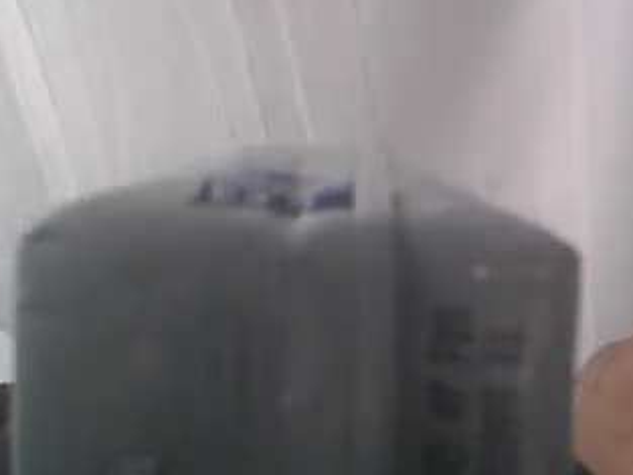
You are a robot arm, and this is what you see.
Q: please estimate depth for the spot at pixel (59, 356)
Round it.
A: around 7 cm
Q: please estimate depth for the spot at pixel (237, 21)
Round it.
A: around 64 cm
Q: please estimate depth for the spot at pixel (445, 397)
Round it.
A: around 7 cm
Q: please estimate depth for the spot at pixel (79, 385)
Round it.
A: around 7 cm
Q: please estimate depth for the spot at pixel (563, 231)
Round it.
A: around 54 cm
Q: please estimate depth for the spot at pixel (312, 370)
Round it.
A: around 7 cm
